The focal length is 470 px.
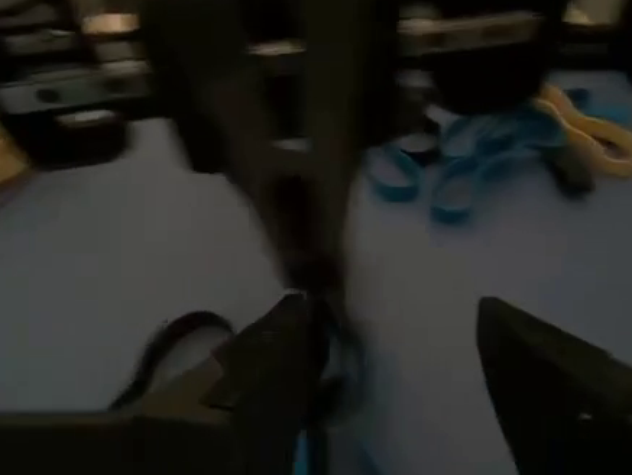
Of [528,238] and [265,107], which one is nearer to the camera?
[265,107]

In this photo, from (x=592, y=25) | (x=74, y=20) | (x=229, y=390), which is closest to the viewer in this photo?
(x=229, y=390)

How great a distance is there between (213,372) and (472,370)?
0.23 m

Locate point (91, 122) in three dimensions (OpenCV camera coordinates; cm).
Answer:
(-7.8, -4.0, 17.1)

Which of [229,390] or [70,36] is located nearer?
[229,390]

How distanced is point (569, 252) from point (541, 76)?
0.649 ft

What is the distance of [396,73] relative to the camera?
0.459ft

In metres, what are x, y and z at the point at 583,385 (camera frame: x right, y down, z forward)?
(0.038, 0.021, 0.063)

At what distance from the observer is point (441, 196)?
1.198 ft

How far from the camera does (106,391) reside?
0.933 feet

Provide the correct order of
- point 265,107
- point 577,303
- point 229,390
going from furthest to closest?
1. point 577,303
2. point 265,107
3. point 229,390

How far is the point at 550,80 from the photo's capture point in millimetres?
472

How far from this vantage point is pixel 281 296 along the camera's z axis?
0.32m

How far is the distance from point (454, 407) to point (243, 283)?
0.16m

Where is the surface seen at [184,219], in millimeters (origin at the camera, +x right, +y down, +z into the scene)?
(-103, -14, 382)

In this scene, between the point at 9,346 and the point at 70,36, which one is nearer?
the point at 70,36

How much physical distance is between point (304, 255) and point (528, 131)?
352 mm

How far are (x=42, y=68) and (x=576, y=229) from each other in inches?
13.04

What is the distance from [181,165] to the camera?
17.03 inches

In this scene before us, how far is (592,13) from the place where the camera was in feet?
1.86

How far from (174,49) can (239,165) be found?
0.124ft

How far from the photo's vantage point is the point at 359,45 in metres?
0.12

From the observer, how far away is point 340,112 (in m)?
0.12
